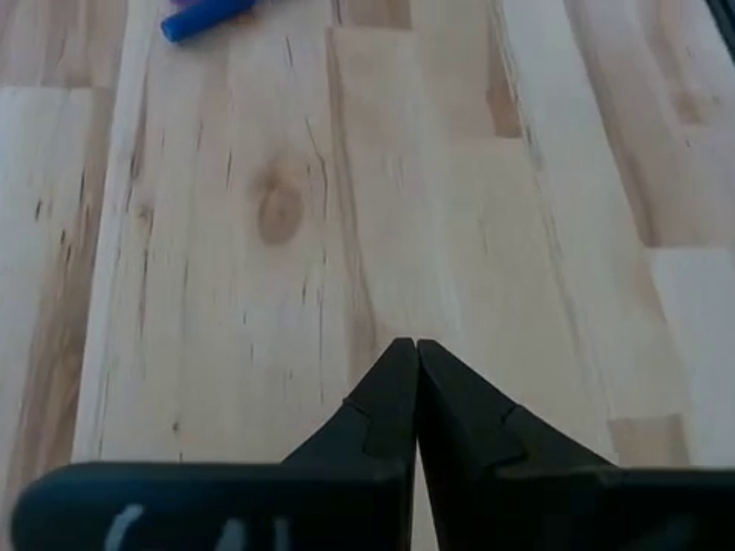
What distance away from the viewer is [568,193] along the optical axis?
0.720 ft

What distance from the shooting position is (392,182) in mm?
209

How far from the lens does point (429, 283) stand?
0.633 ft

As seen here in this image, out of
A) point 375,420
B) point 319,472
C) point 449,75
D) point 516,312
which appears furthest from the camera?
point 449,75

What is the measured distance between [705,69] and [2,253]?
34.2 centimetres

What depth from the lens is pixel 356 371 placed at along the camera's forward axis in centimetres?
17.6

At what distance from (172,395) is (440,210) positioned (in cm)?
12.4

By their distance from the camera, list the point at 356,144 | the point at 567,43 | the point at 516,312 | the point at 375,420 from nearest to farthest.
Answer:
the point at 375,420
the point at 516,312
the point at 356,144
the point at 567,43

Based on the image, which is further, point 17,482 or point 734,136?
point 734,136

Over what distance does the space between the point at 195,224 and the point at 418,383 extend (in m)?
0.134

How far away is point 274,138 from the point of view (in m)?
0.209

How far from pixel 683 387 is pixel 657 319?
0.029m

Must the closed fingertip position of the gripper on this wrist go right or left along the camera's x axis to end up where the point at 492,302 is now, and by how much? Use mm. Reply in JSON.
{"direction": "right", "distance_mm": 37}

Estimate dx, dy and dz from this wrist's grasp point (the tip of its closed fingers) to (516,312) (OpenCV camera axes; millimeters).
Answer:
(46, -5, 84)

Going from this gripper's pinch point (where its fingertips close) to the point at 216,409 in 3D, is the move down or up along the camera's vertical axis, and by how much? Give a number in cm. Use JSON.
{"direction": "down", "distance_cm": 2.4}

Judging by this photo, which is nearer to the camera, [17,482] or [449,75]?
[17,482]

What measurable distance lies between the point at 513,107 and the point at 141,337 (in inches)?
7.46

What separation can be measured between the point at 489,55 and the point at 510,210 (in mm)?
89

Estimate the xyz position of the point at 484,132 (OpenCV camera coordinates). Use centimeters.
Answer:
(5.4, -6.6, 22.6)

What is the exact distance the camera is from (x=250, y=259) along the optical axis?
18.7 centimetres

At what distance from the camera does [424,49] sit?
0.242 metres

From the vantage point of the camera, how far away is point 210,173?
0.651 feet

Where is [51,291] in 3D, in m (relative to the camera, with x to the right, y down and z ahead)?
(-0.109, 0.006, 0.172)

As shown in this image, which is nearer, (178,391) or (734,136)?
(178,391)

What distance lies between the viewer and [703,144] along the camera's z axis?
244mm

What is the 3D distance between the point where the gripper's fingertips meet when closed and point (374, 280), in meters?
0.084

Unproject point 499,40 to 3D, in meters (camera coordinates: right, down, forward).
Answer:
(0.068, -0.120, 0.252)
